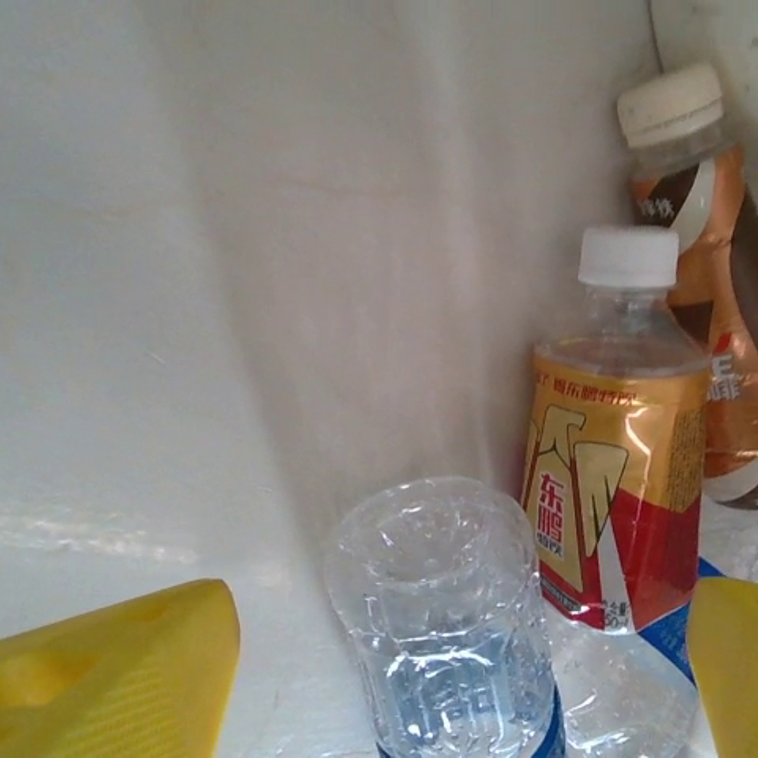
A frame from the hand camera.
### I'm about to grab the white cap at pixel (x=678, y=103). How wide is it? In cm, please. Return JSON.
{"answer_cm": 2.1}

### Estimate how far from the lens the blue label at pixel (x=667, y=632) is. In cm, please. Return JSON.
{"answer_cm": 23.8}

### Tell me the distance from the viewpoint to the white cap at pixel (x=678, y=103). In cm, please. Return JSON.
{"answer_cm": 19.8}

